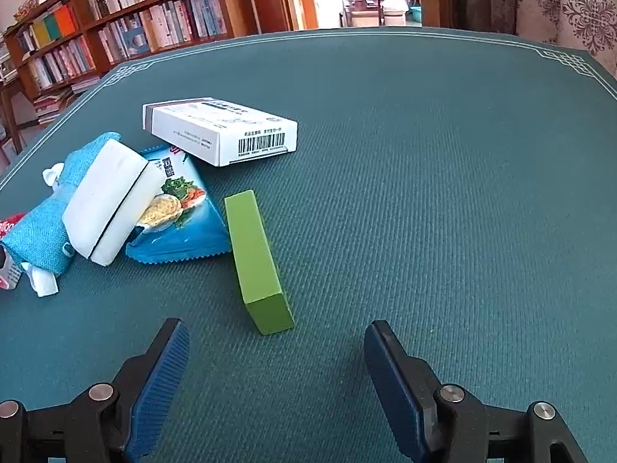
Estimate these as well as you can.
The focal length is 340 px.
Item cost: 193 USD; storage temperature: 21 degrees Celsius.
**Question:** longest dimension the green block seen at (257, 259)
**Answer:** 2.5 inches

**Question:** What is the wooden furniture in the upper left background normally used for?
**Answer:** It is normally used for storing and displaying books.

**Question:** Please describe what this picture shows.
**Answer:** A two-fingered gripper is positioned over a dark green surface holding a green block, a white box with a barcode, a blue food packet and several other small items, with bookshelves in the background.

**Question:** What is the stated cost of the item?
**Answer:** 193 USD

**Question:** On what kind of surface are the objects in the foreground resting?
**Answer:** They are resting on a dark green, finely ribbed surface with a pale decorative border.

